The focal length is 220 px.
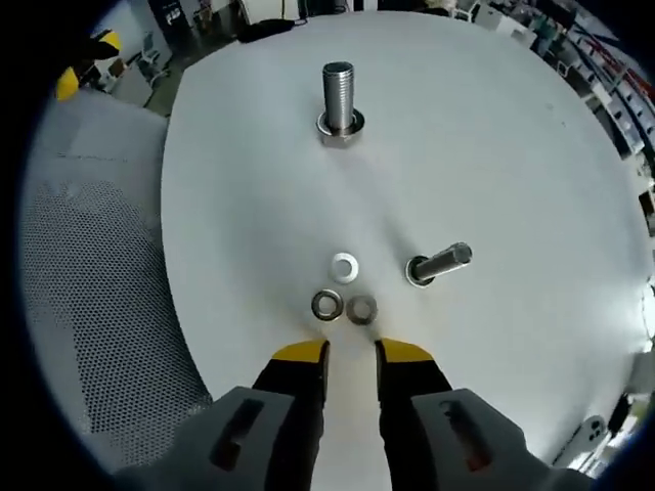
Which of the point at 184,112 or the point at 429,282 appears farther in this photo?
the point at 184,112

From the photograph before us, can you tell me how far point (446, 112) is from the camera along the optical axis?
0.558ft

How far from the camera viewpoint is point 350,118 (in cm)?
13.6

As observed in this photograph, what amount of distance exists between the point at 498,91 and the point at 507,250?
254 millimetres

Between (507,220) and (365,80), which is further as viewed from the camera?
(365,80)

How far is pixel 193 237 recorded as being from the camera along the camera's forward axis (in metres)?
0.142

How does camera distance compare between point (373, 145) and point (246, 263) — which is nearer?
point (246, 263)

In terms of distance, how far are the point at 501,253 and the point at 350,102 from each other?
15.5cm

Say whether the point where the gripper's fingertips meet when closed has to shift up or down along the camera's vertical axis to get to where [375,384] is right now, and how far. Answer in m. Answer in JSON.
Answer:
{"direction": "down", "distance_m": 0.031}

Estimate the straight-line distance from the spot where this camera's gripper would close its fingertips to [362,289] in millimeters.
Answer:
29

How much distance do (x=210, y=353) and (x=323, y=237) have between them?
11.8 cm

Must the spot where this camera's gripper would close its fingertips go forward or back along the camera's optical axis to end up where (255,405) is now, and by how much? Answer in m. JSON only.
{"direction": "back", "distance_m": 0.079}

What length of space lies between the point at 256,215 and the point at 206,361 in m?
0.116

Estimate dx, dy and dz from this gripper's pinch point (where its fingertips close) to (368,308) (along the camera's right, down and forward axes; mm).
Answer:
(4, -18, 0)

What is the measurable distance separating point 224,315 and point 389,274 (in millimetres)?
114

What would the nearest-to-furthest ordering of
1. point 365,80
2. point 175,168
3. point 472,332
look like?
point 472,332
point 175,168
point 365,80

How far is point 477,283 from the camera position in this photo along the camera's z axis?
0.129m

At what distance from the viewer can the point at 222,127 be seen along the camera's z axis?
0.565ft

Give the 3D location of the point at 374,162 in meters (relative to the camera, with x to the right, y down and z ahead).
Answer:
(0.023, -0.063, 0.153)

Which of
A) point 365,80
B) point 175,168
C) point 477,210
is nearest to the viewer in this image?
point 477,210

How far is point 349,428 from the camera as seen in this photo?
107mm

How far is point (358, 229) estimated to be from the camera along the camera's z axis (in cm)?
14.0

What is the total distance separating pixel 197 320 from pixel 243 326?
0.136ft

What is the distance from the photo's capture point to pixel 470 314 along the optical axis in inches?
4.87

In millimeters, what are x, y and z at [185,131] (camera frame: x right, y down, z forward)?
(-185, -135, 178)

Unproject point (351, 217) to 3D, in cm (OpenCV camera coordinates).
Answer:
(0.5, -1.9, 14.2)

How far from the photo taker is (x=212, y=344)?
12.2 centimetres
